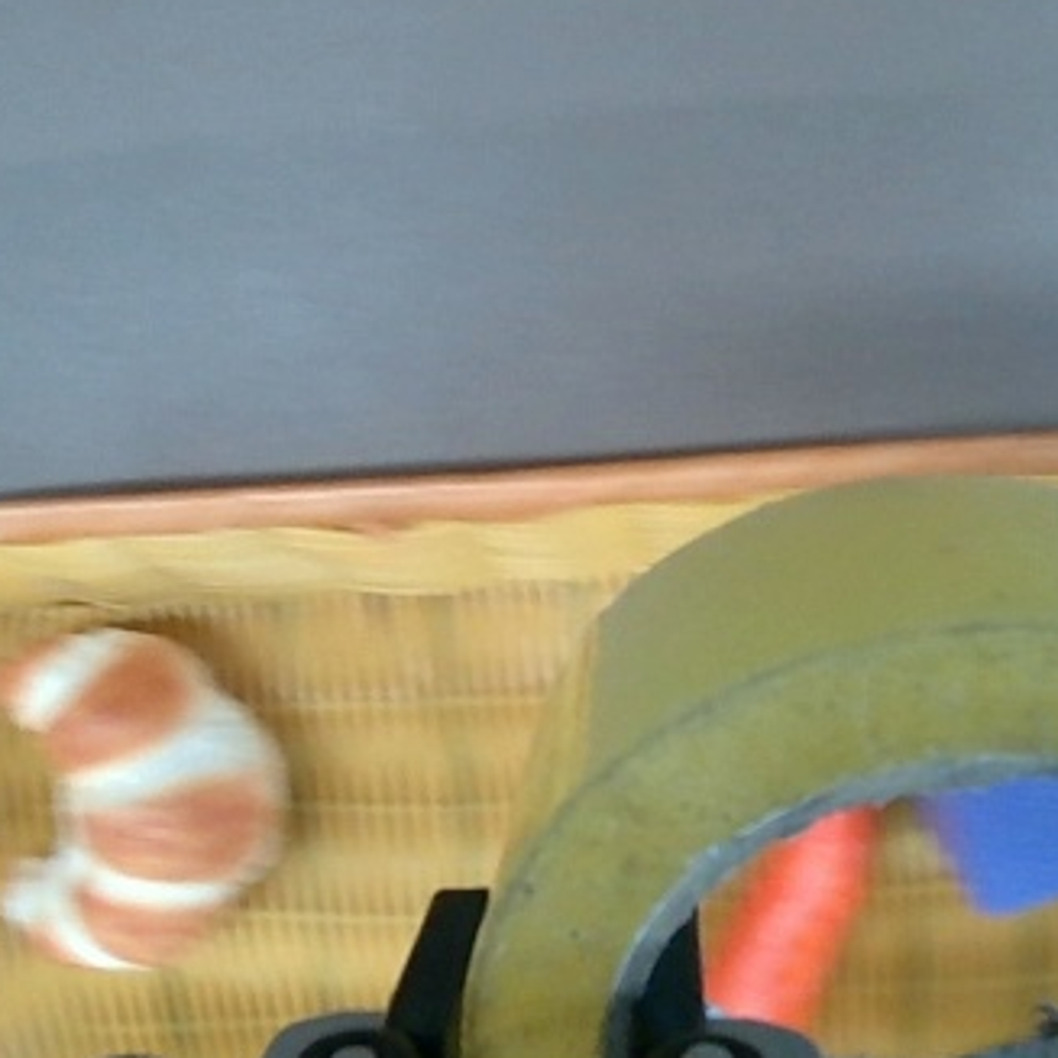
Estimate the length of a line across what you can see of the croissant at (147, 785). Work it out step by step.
True size ~ 9.3 cm
Edges: (141, 969), (152, 636)
Size in the image = sqrt((152 - 141)**2 + (969 - 636)**2) = 333 px
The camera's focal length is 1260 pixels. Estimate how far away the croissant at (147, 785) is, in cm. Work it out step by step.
Depth = focal length * true size / size in the image = 1260 * 9.3 / 333 = 35.2 cm
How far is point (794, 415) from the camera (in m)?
0.367
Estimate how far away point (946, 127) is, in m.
0.355
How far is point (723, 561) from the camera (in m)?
0.136
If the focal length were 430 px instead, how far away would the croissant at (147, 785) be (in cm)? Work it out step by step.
Depth = focal length * true size / size in the image = 430 * 9.3 / 333 = 12.0 cm
